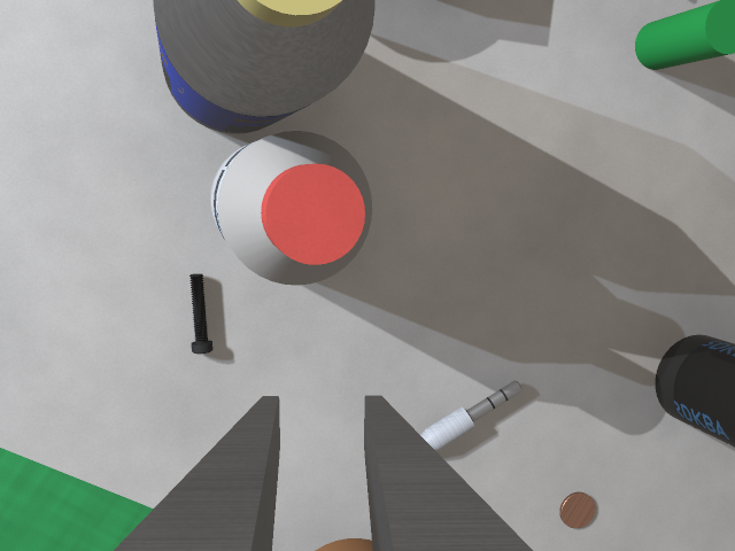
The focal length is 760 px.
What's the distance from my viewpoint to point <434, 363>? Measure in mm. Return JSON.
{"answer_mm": 366}
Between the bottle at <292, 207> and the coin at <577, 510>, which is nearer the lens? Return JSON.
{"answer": "bottle"}
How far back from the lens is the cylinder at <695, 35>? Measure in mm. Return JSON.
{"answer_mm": 328}
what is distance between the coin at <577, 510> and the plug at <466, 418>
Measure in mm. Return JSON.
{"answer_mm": 87}
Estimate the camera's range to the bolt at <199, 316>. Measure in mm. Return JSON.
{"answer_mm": 329}
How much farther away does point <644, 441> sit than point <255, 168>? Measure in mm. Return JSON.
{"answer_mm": 157}
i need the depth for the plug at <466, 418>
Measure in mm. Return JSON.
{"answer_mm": 361}
